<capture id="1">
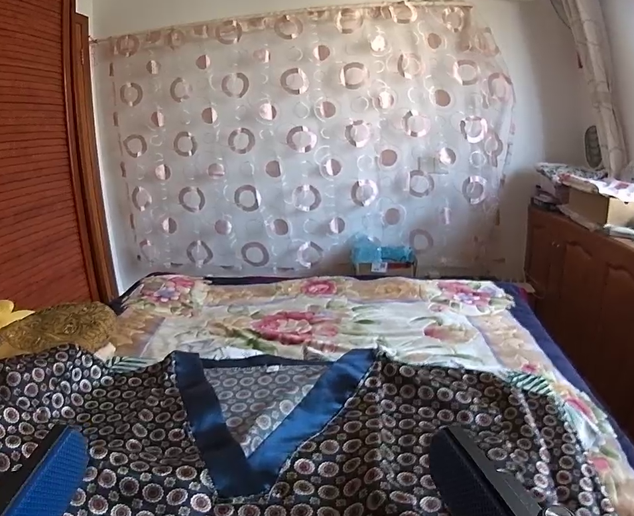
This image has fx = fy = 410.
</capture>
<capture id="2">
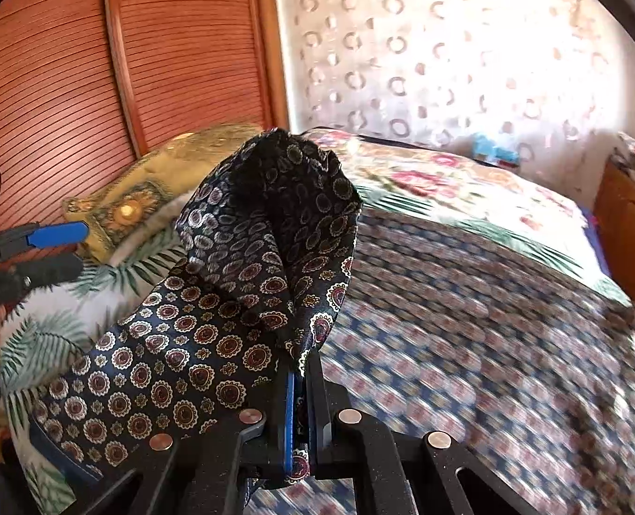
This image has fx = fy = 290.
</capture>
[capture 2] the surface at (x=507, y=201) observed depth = 36.5 inches
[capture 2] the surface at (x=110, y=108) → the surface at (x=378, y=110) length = 66.0 inches
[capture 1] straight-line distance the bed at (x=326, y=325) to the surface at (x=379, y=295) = 11.0 inches
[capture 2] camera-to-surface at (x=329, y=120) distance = 80.5 inches
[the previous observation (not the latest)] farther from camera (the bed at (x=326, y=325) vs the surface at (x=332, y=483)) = the bed at (x=326, y=325)
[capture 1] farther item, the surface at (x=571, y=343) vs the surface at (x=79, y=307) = the surface at (x=571, y=343)
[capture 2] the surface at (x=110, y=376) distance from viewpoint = 5.5 inches
